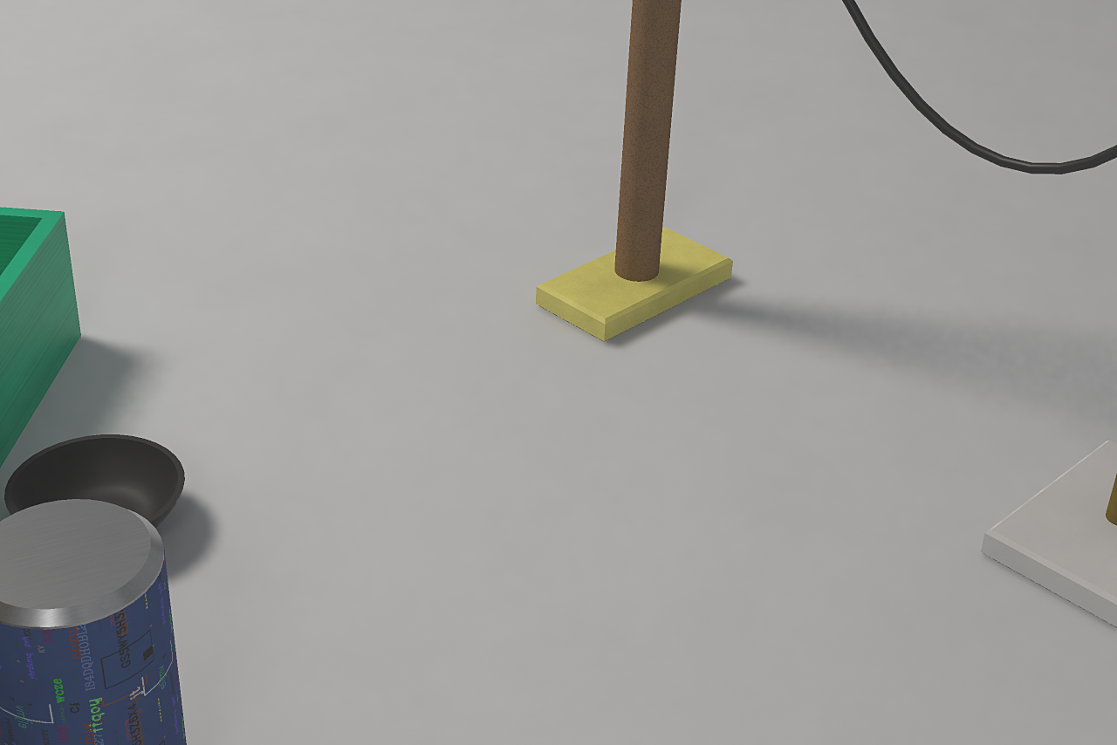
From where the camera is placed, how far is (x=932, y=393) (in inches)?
34.73

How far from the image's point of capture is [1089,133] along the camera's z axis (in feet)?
3.843

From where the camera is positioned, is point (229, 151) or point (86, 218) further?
point (229, 151)

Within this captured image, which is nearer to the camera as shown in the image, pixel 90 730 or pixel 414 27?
pixel 90 730

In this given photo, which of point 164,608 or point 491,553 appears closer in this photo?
point 164,608

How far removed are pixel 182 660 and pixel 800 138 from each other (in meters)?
0.626

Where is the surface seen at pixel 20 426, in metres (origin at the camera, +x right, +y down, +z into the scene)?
(-0.264, 0.026, 0.817)

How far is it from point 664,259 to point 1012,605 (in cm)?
31.3

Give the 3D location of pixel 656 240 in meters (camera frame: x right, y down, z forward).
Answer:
(0.055, -0.074, 0.930)

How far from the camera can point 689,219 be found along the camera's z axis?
103.8cm

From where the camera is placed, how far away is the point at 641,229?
0.921m

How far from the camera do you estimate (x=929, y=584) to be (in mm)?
749

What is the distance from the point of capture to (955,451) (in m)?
0.838

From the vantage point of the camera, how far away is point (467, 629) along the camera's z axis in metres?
0.712

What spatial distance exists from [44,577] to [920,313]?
0.563 meters

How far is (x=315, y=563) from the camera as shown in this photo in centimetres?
74.4

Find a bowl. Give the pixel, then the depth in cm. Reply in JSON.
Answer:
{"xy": [100, 475], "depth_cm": 77.9}

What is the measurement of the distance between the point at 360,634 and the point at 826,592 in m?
0.207
